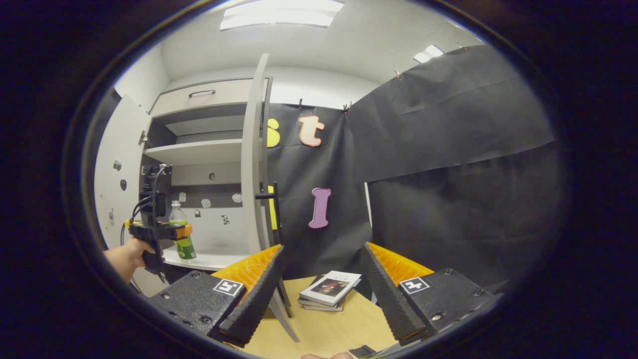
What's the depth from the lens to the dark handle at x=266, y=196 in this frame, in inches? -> 8.7in
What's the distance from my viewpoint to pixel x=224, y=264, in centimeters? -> 37.7cm
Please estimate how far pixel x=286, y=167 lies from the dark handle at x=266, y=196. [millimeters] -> 770mm
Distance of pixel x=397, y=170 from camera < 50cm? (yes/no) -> no
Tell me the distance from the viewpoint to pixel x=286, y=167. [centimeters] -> 96.8cm
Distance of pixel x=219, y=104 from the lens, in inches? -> 16.5in
